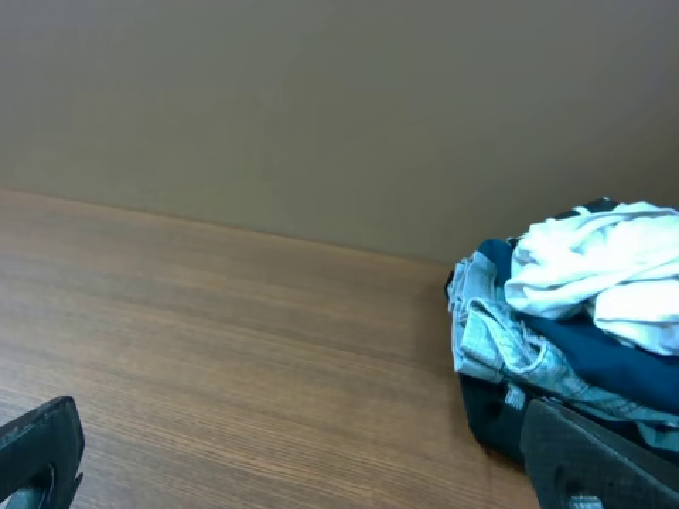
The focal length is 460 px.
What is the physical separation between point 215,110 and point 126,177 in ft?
0.597

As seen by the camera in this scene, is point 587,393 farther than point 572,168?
No

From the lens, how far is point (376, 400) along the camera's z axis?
37.5 centimetres

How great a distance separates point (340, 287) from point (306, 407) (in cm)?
19.8

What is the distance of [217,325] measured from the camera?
0.441 m

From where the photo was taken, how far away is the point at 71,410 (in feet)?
0.288

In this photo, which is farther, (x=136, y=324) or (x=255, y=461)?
(x=136, y=324)

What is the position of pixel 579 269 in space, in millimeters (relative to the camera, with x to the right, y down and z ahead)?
(192, 12, 379)

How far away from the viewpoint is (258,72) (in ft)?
1.834

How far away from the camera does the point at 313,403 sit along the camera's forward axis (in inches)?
14.34

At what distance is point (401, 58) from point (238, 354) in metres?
0.370

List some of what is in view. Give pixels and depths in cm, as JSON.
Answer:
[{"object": "plain beige wall", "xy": [289, 98], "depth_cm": 56.7}]

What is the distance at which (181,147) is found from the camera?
2.038ft

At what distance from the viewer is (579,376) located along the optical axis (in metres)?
0.329

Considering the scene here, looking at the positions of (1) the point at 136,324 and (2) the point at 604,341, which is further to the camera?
(1) the point at 136,324

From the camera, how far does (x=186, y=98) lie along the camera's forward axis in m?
0.590

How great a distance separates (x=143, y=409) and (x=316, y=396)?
0.133m

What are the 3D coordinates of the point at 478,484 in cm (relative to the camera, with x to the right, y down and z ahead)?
(9.4, 15.6, 31.6)
